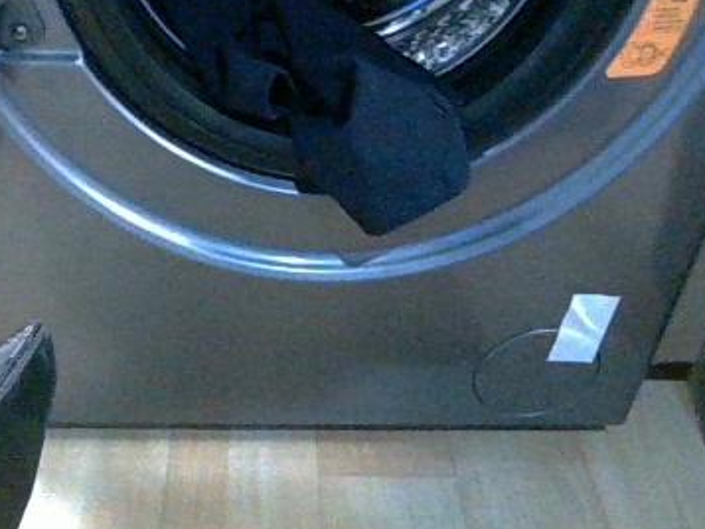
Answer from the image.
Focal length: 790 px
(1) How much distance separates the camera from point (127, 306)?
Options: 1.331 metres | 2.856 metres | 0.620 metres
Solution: 0.620 metres
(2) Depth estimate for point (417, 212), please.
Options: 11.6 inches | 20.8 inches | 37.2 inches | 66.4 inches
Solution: 20.8 inches
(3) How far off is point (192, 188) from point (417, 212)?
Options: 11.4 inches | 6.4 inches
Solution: 6.4 inches
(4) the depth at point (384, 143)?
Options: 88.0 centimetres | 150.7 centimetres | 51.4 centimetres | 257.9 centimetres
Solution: 51.4 centimetres
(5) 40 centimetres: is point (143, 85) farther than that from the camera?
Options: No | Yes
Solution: Yes
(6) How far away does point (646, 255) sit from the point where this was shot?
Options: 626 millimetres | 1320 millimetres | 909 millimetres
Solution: 626 millimetres
